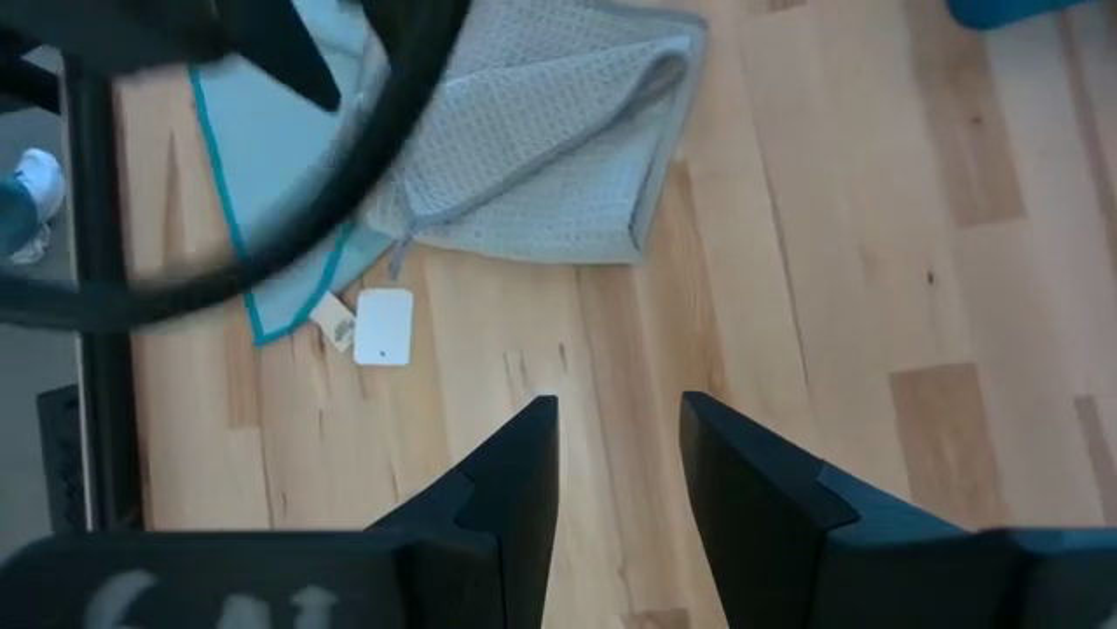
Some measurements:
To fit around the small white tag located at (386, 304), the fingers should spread 3.8 cm.
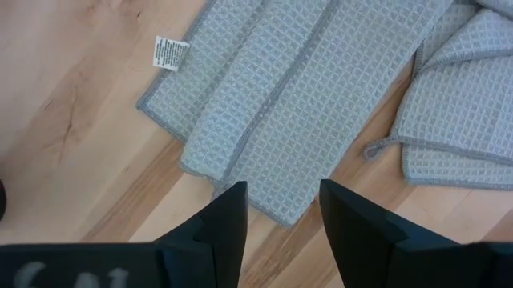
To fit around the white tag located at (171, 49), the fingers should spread 2.2 cm.
